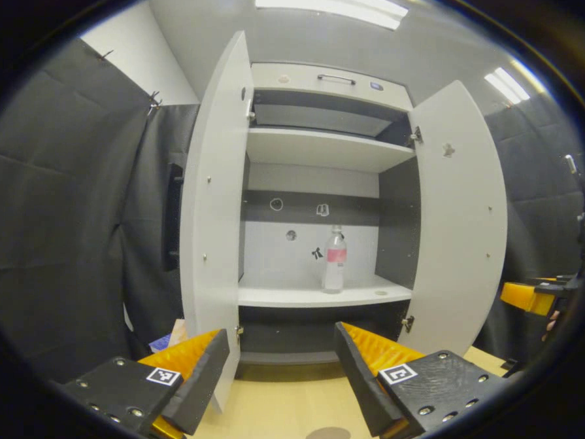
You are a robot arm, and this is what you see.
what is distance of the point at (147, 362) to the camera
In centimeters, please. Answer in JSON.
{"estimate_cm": 6.6}
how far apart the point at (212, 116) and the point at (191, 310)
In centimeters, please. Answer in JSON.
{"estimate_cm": 26.2}
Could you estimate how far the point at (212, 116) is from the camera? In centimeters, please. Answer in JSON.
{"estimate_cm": 21.6}
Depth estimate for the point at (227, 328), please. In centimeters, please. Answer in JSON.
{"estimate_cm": 32.0}
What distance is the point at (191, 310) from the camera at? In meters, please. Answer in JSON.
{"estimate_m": 0.190}
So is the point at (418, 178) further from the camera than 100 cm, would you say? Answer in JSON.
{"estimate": false}
